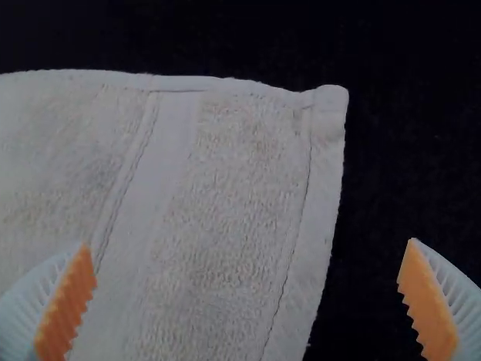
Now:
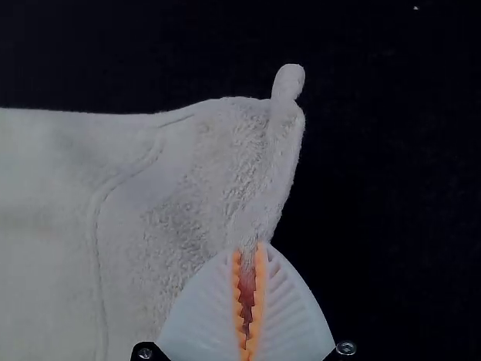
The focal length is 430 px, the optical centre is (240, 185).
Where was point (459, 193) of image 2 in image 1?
[443, 173]
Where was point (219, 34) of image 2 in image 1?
[168, 4]
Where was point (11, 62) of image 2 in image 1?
out of view
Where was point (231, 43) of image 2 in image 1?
[182, 14]
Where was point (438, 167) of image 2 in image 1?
[418, 145]
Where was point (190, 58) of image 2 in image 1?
[135, 30]
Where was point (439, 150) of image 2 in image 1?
[419, 128]
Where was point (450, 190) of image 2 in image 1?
[433, 170]
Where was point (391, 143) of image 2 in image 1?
[366, 119]
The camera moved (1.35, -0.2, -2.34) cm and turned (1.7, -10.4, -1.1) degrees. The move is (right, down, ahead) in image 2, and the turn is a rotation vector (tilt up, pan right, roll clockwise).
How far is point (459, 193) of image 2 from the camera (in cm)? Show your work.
Same point in image 1: (443, 173)
Lens distortion: too large to triangulate
Depth by eye ~ 15.5 cm
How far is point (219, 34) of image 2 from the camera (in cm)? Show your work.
Same point in image 1: (168, 4)
Lens distortion: too large to triangulate
Depth by eye ~ 23.0 cm
